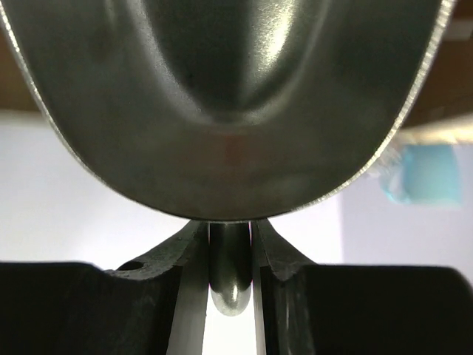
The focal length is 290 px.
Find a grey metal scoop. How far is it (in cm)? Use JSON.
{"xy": [229, 110], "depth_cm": 11.4}
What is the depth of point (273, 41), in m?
0.10
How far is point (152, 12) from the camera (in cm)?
9.4
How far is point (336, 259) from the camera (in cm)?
68.0
